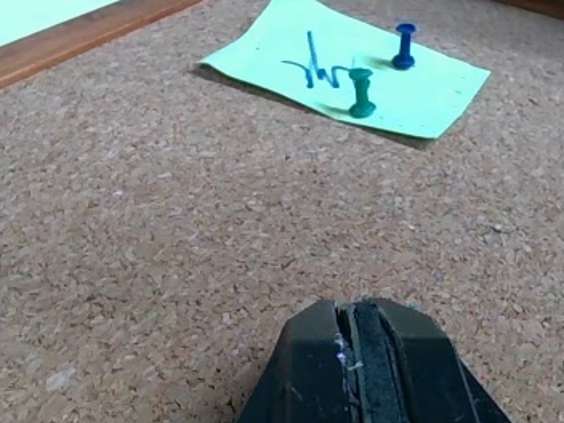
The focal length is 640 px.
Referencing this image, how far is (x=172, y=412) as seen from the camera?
10.2 centimetres

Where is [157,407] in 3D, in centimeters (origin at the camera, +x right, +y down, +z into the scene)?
(-2.1, 3.3, 10.3)

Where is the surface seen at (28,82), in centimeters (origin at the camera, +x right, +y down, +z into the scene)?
(-7.4, -3.8, 18.9)

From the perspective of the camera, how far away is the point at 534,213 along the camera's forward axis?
0.488ft

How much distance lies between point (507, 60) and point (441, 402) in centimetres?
17.6

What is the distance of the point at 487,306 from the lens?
4.89 inches

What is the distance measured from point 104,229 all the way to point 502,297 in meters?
0.085

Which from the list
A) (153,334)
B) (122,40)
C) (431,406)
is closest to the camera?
(431,406)

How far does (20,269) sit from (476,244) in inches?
3.83

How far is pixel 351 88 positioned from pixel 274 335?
9.8 centimetres

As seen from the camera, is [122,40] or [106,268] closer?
[106,268]

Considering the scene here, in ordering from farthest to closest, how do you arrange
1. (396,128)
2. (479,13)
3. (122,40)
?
(479,13) → (122,40) → (396,128)

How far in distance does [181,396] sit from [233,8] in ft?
0.570

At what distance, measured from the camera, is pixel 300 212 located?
0.146 m

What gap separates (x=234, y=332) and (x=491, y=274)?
0.056 metres

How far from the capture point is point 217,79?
195 millimetres

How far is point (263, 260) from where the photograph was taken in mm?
132

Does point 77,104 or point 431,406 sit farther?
point 77,104

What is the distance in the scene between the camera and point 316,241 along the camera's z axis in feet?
0.452

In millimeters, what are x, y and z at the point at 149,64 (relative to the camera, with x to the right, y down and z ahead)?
(-41, -45, 201)

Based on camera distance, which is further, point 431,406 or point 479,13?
point 479,13

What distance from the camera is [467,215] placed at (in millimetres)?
147

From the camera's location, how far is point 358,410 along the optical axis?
0.217ft
